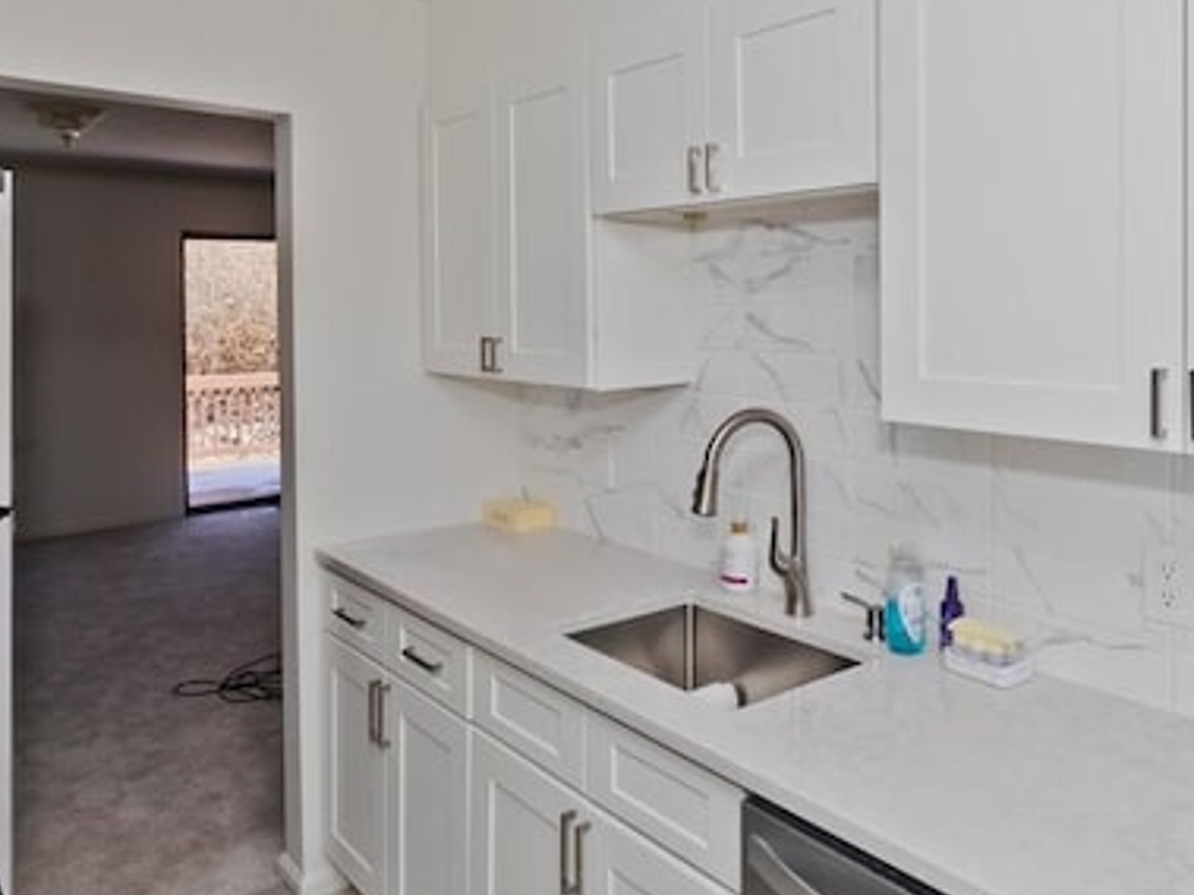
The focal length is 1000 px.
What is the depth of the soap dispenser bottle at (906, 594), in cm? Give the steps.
Endpoints: (904, 546), (904, 656)
True span ≈ 19.6 cm
Span in the image = 656 − 546 = 110 px
Depth = focal length × true span / span in the image = 1000 × 19.6 / 110 = 178.2 cm
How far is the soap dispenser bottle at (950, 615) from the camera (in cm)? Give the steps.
Endpoints: (951, 572), (948, 647)
True span ≈ 13.2 cm
Span in the image = √((951 − 948)² + (647 − 572)²) = 75 px
Depth = focal length × true span / span in the image = 1000 × 13.2 / 75 = 176.0 cm
